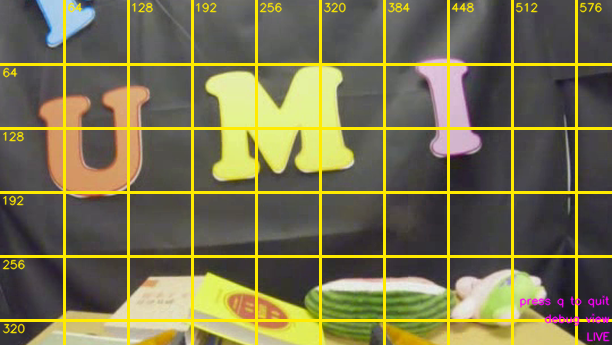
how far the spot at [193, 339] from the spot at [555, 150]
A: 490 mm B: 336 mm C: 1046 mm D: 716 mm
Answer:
C
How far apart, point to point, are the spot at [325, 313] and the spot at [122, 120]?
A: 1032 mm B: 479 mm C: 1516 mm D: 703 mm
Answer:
D
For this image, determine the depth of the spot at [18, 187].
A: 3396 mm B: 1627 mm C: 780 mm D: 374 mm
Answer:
C
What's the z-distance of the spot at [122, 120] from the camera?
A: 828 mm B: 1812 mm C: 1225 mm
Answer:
A
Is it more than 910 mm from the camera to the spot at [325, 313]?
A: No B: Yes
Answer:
A
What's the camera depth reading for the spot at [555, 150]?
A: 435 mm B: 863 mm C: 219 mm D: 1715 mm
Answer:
B
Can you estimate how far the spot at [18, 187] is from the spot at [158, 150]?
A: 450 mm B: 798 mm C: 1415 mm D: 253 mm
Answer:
A
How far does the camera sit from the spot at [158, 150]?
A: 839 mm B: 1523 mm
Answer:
A
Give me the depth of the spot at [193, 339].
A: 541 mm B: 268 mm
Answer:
A
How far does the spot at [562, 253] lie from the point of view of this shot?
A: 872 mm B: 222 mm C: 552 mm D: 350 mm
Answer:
A
